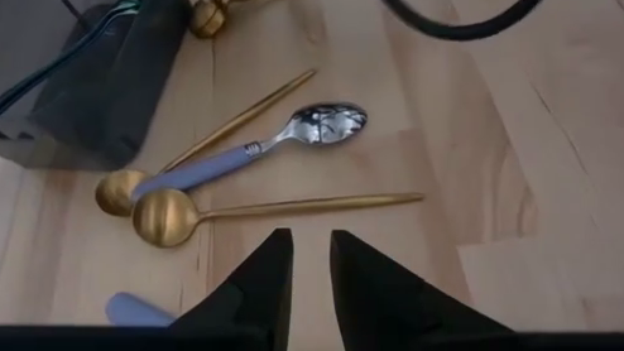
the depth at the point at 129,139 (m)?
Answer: 0.277
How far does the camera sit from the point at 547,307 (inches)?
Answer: 7.9
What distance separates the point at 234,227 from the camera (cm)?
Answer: 24.5
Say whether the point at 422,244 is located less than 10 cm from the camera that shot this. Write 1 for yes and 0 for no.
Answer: 0
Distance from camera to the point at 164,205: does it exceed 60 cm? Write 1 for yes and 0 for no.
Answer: 0
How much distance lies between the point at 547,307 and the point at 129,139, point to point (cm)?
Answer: 26.5
